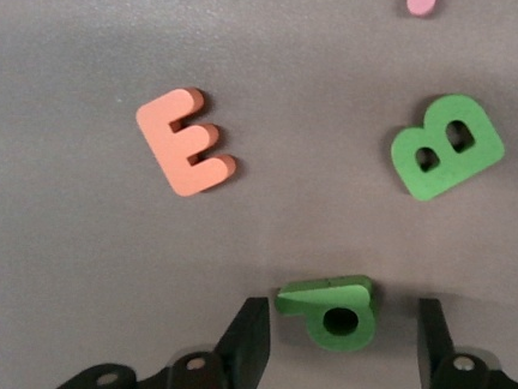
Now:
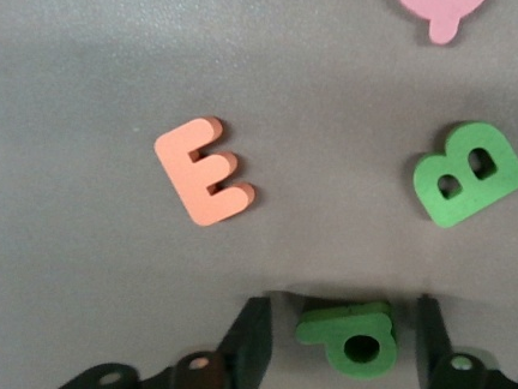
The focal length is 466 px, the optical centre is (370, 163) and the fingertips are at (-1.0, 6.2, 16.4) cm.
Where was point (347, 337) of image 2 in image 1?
[326, 309]
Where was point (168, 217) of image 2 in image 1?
[150, 188]
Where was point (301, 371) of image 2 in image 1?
[288, 353]
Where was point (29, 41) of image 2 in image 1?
[14, 11]
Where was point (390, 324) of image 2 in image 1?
[368, 297]
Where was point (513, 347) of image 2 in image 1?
[507, 337]
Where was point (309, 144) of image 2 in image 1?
[290, 117]
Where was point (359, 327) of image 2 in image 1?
[338, 299]
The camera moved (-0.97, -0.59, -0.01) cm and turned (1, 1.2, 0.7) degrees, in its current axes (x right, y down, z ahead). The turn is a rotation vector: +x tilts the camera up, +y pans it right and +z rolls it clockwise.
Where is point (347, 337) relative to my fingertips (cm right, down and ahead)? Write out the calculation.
Match in image 1: (326, 309)
Lens distortion: small
With the camera's turn undone = (326, 309) rotated by (-1, -1.2, -0.7) degrees = (318, 319)
Parallax in x = 318 - 347 = -29 px
Pixels from centre = 318 - 370 = -52 px
Depth = (focal length × move right - pixels from centre × move ahead) / parallax = (466 × (-0.97) - (-52) × (-0.01)) / (-29) = (-452.02 - 0.52) / (-29) = -452.54 / (-29) = 15.6 cm
Right of the camera = (x - centre x) × depth / focal length = (347 - 370) × 15.6 / 466 = -0.8 cm
Down from the camera = (y - centre y) × depth / focal length = (337 - 163) × 15.6 / 466 = 5.8 cm
Offset = (right, down, depth) - fingertips = (-0.8, 5.8, 15.6) - (-1.0, 6.2, 16.4) = (0.2, -0.4, -0.8) cm
If I closed now, would that point be between the fingertips? yes
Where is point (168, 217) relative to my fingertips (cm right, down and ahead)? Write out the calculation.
Match in image 1: (150, 188)
Lens distortion: small
With the camera's turn undone = (150, 188) rotated by (-1, -1.2, -0.7) degrees = (138, 199)
Parallax in x = 138 - 168 = -30 px
Pixels from centre = 138 - 370 = -232 px
Depth = (focal length × move right - pixels from centre × move ahead) / parallax = (466 × (-0.97) - (-232) × (-0.01)) / (-30) = (-452.02 - 2.32) / (-30) = -454.34 / (-30) = 15.1 cm
Right of the camera = (x - centre x) × depth / focal length = (168 - 370) × 15.1 / 466 = -6.5 cm
Down from the camera = (y - centre y) × depth / focal length = (217 - 163) × 15.1 / 466 = 1.7 cm
Offset = (right, down, depth) - fingertips = (-6.5, 1.7, 15.1) - (-1.0, 6.2, 16.4) = (-5.5, -4.5, -1.3) cm
If I closed now, would that point be between the fingertips? no
